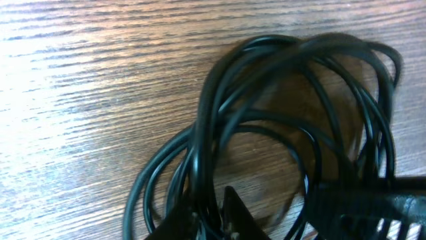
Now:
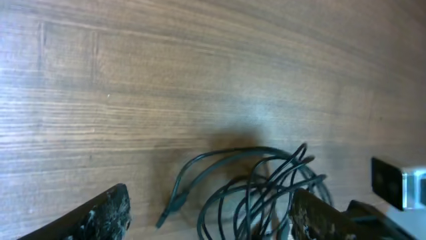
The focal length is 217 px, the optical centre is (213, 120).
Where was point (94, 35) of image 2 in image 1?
out of view
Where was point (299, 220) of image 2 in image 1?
on the gripper
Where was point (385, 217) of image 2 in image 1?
out of view
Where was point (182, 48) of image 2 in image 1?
out of view
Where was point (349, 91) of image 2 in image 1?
out of view
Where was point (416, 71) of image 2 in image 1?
out of view
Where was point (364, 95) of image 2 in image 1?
out of view
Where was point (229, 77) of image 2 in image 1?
out of view
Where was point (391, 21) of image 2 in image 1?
out of view
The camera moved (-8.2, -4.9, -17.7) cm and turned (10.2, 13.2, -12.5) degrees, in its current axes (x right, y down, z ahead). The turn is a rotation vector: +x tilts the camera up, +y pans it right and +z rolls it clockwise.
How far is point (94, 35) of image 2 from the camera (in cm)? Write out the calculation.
Same point in image 1: out of view, so can't triangulate
Depth by eye ≈ 18.1 cm
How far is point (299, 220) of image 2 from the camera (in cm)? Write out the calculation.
Same point in image 1: it moves with the camera, so can't triangulate
Depth by eye ≈ 8.6 cm
